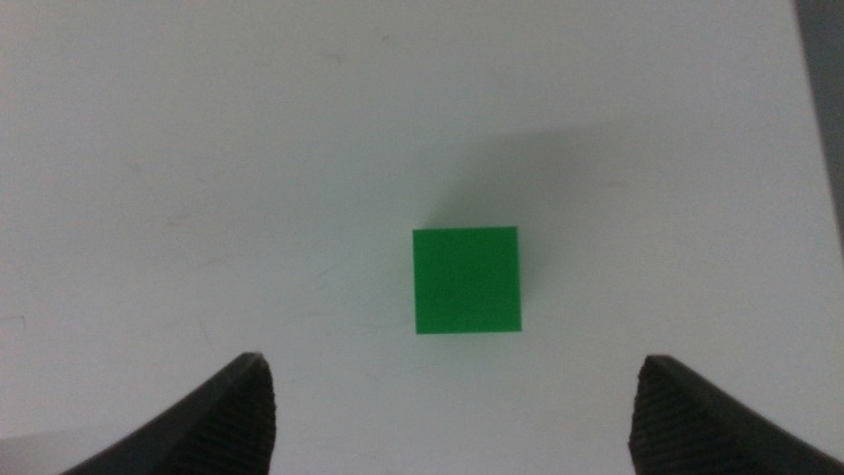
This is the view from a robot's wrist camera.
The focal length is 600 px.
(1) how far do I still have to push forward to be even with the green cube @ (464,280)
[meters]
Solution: Around 0.143 meters.
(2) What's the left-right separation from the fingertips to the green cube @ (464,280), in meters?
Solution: Right: 0.012 meters.
